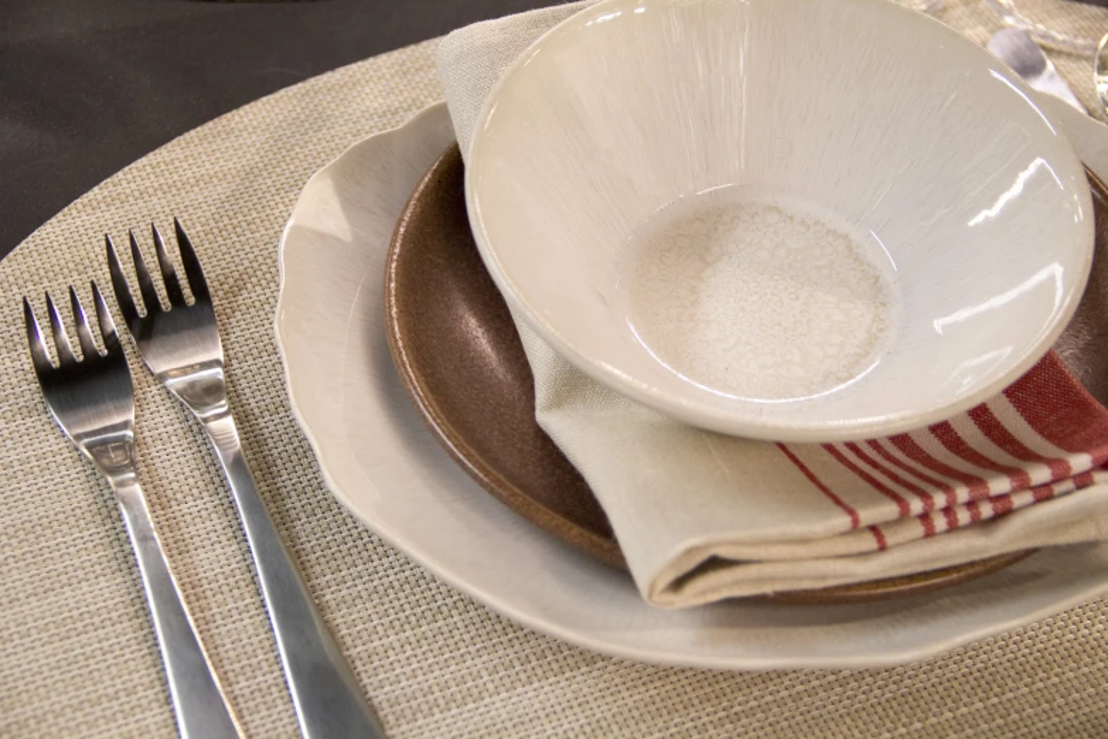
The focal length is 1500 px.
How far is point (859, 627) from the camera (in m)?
0.37
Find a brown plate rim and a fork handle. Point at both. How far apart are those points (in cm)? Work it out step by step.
Brown plate rim: pixel (582, 534), depth ≈ 37.8 cm
Fork handle: pixel (295, 613), depth ≈ 40.3 cm
Gap across the image ≈ 8.0 cm
Depth gap = 40.3 − 37.8 = 2.5 cm
Total distance = √(gap across the image² + depth gap²) = √(8.0² + 2.5²) = 8.4 cm
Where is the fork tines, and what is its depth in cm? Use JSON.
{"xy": [164, 271], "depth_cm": 45.4}
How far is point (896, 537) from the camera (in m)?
0.37
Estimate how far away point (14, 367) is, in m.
0.45
